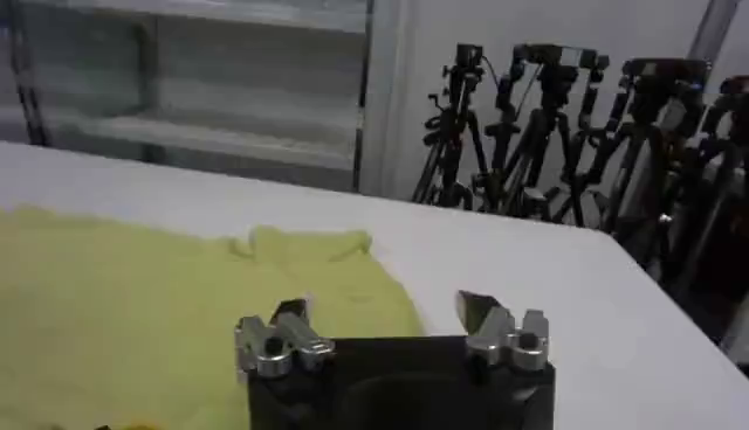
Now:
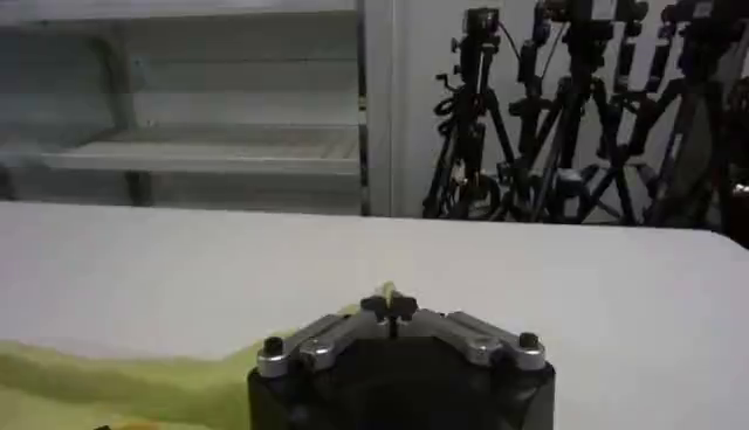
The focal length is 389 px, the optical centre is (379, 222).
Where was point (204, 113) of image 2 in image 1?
[221, 103]
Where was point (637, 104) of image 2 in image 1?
[597, 140]
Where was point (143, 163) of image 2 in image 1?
[166, 138]
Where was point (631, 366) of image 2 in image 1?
[502, 290]
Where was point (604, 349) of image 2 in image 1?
[489, 281]
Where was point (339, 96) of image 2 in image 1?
[341, 103]
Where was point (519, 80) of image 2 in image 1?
[496, 106]
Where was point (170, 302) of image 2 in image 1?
[205, 227]
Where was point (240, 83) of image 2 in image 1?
[257, 80]
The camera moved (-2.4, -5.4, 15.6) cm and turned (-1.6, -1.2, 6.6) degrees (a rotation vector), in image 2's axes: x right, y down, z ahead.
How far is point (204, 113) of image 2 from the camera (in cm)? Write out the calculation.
Same point in image 1: (221, 103)
Lens distortion: small
With the camera's turn undone = (221, 103) rotated by (1.6, 1.2, -6.6) degrees = (216, 111)
Shift in x = 216 - 204 = 12 px
Pixels from centre = 216 - 379 = -163 px
Depth = (focal length * move right - pixels from centre * move ahead) / shift = (389 * (-2.4) - (-163) * 15.6) / 12 = (-933.6 - (-2542.8)) / 12 = 1609.2 / 12 = 134.1 cm
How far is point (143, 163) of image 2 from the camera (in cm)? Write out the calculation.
Same point in image 1: (166, 138)
Lens distortion: small
With the camera's turn undone = (166, 138) rotated by (1.6, 1.2, -6.6) degrees = (167, 152)
Shift in x = 167 - 143 = 24 px
Pixels from centre = 167 - 379 = -212 px
Depth = (focal length * move right - pixels from centre * move ahead) / shift = (389 * (-2.4) - (-212) * 15.6) / 24 = (-933.6 - (-3307.2)) / 24 = 2373.6 / 24 = 98.9 cm
